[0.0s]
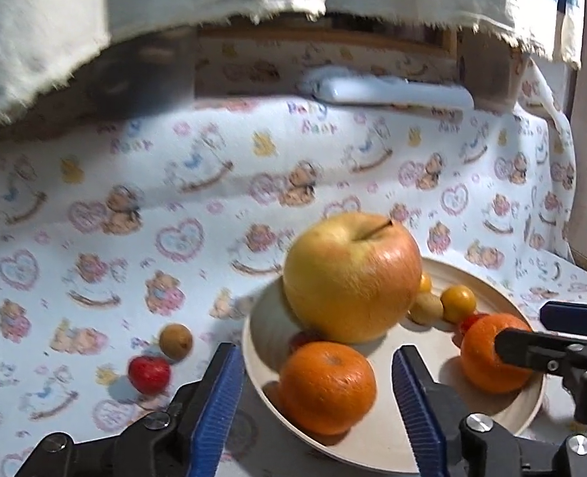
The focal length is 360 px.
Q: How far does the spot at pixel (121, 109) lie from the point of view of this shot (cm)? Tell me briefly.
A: About 21.3 centimeters from the camera.
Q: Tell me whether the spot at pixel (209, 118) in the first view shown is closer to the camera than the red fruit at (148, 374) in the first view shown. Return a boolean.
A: false
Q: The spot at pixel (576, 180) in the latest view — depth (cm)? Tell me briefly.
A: 35.2 centimeters or so.
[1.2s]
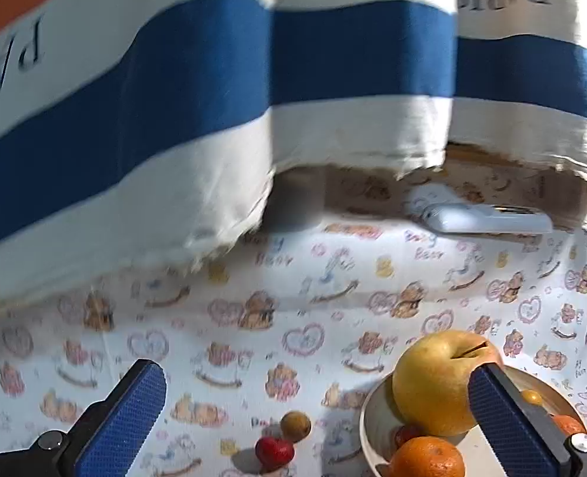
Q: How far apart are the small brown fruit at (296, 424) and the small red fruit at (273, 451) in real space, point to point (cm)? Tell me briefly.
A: Somewhere around 3.3 centimeters.
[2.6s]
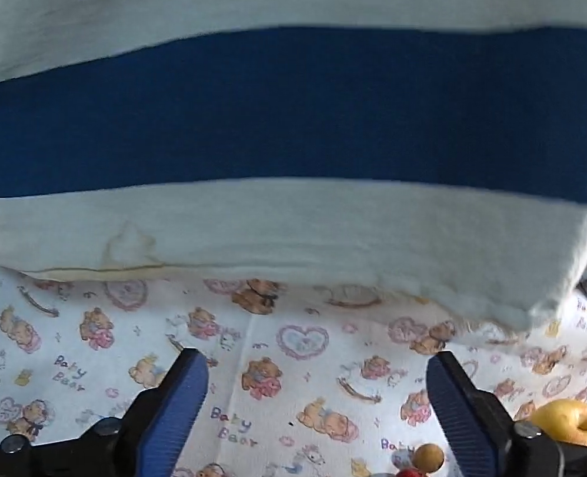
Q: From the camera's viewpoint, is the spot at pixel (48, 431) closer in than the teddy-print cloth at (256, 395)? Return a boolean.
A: true
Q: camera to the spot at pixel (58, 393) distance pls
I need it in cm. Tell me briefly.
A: 20.1 centimeters or so.
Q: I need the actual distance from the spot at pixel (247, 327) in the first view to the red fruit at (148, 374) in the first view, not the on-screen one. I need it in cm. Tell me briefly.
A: My estimate is 6.7 centimeters.
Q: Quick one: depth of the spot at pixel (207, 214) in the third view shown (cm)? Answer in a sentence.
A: The camera is 14.9 centimeters from the spot at pixel (207, 214) in the third view shown.
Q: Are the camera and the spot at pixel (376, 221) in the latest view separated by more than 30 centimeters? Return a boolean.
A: false
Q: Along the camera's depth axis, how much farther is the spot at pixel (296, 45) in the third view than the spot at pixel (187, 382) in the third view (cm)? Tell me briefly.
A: Close to 3.3 centimeters.
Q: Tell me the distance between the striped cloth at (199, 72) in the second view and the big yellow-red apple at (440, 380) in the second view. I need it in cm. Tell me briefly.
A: Just about 23.0 centimeters.
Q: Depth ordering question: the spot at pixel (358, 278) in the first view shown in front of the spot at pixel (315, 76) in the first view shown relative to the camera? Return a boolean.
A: true
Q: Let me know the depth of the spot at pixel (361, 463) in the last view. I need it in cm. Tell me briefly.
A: About 22.1 centimeters.
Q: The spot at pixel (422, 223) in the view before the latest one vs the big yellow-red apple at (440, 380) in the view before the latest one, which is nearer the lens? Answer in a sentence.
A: The big yellow-red apple at (440, 380) in the view before the latest one is nearer the lens.
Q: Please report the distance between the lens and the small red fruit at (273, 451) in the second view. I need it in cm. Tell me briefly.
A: Estimated at 21.6 centimeters.
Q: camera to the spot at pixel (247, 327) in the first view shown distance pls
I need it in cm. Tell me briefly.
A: It's roughly 21.2 centimeters from the lens.
